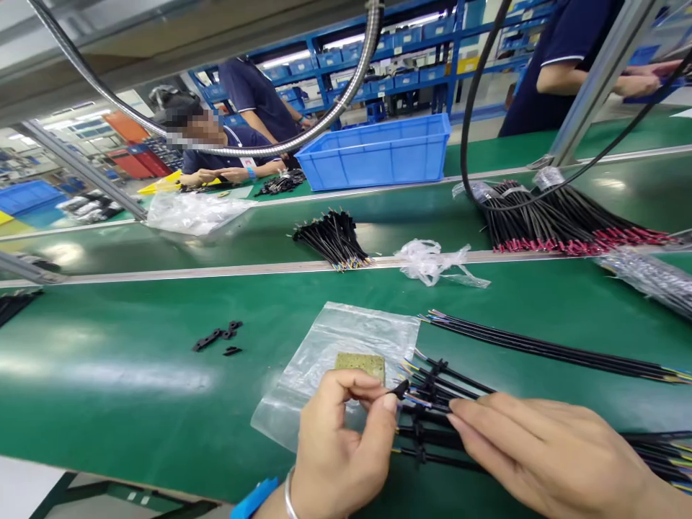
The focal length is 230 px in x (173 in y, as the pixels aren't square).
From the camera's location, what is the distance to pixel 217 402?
306 millimetres

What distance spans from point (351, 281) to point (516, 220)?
0.37 m

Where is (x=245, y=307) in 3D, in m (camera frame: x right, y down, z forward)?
(-0.200, 0.126, 0.446)

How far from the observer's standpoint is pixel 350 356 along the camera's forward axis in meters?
0.32

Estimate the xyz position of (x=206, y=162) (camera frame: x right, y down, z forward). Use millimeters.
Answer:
(-691, -636, 1093)

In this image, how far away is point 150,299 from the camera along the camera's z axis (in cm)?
50.2

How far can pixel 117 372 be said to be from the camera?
0.38m

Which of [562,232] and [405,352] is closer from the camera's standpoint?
[405,352]

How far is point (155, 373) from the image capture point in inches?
14.40

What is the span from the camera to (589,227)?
437 millimetres

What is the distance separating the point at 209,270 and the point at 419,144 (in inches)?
28.43

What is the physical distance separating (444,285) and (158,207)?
3.238 feet

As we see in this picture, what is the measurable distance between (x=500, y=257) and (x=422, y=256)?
14.4 cm

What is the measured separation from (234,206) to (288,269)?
0.52 m

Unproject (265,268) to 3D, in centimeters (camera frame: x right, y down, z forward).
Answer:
(-19.2, 2.8, 53.8)

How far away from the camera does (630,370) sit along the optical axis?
0.26 m

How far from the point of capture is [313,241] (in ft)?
1.85

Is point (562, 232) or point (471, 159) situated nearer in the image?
point (562, 232)

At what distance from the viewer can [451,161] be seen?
1.34 meters

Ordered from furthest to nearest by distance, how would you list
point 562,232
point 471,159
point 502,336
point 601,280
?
point 471,159
point 562,232
point 601,280
point 502,336

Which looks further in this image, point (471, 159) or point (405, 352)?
point (471, 159)

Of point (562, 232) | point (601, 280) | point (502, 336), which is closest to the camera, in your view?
point (502, 336)

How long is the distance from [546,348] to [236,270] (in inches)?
23.17
